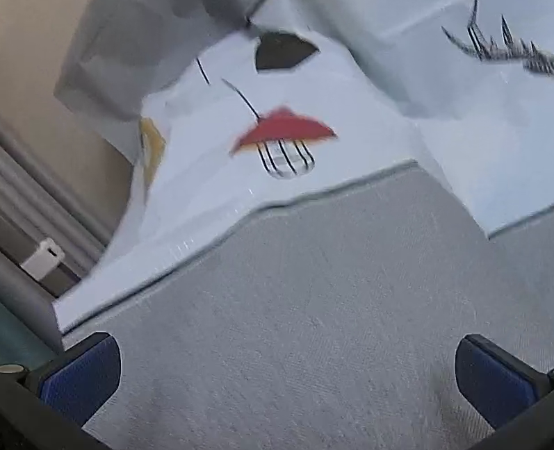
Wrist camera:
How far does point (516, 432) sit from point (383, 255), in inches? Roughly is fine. That's roughly 6 inches.
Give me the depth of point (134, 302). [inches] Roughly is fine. It's about 10 inches away.
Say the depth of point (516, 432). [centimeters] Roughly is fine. Roughly 7 centimeters from the viewpoint.
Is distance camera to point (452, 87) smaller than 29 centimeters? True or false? false
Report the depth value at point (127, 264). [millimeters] Depth: 280 millimeters.
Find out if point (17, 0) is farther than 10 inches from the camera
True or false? true
